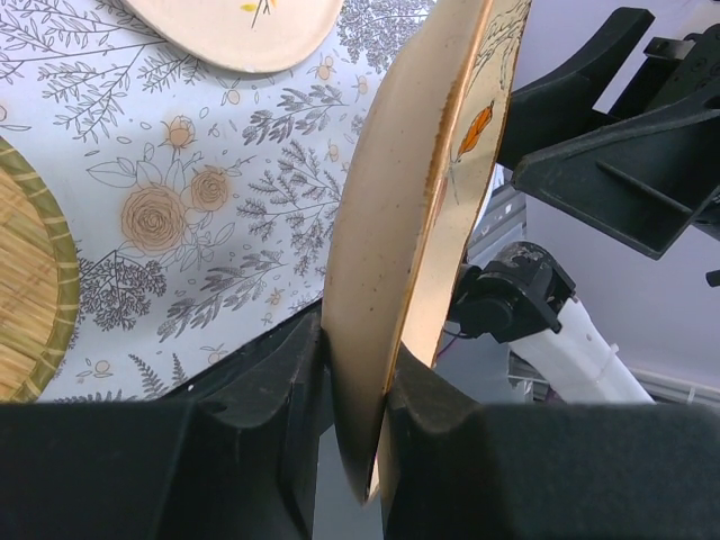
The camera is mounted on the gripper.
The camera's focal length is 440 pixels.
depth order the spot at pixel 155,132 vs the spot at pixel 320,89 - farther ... the spot at pixel 320,89
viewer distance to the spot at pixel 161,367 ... 27.9cm
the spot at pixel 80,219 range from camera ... 23.4cm
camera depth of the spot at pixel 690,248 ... 56.0cm
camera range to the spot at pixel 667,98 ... 21.2cm
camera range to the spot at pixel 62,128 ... 22.2cm
